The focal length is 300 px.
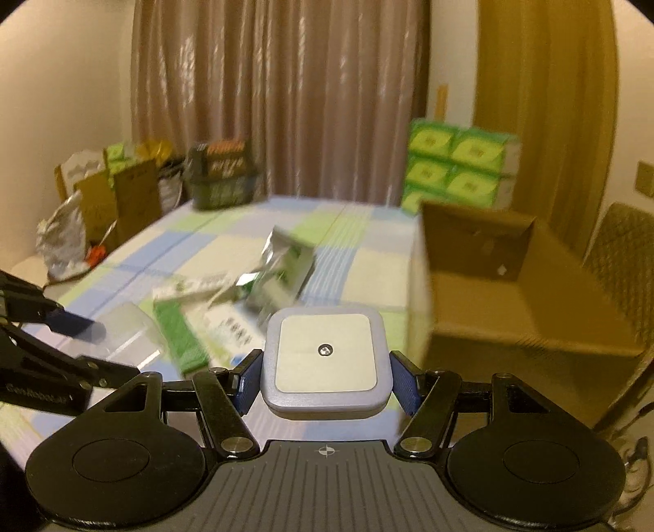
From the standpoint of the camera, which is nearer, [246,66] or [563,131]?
[563,131]

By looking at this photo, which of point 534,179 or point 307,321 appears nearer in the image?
point 307,321

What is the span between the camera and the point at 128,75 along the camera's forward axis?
1366mm

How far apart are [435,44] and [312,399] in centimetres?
155.9

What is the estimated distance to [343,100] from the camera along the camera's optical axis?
1.391 metres

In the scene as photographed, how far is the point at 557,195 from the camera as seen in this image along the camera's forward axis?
0.688m

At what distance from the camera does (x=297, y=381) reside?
11.9 centimetres

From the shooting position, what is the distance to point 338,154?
5.089 feet

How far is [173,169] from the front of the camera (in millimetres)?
1450

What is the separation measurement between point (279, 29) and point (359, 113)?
655mm

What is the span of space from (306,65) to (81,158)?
127.5 centimetres

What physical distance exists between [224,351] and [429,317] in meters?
0.214

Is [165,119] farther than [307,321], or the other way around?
[165,119]

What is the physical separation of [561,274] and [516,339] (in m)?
0.245

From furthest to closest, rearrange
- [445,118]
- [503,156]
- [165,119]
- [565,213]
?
[165,119] → [445,118] → [565,213] → [503,156]

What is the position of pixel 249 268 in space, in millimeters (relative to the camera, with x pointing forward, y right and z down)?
(510, -128, -26)

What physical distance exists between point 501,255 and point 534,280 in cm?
7.7

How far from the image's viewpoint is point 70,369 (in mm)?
121

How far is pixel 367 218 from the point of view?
73.3 centimetres

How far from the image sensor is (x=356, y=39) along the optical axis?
119.8cm

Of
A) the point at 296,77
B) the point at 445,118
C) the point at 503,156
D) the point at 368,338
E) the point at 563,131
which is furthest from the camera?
the point at 296,77

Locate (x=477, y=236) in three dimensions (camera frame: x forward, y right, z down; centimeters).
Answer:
(46.0, 25.1, -7.8)

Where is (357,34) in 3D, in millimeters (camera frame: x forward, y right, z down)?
(1182, 162, -1269)
